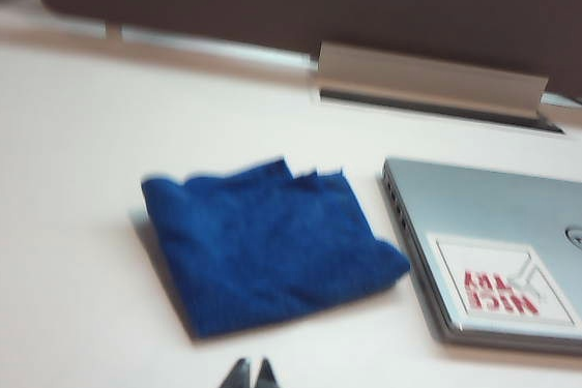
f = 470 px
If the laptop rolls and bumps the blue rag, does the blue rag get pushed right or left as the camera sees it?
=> Left.
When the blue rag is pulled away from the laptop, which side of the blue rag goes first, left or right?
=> Left.
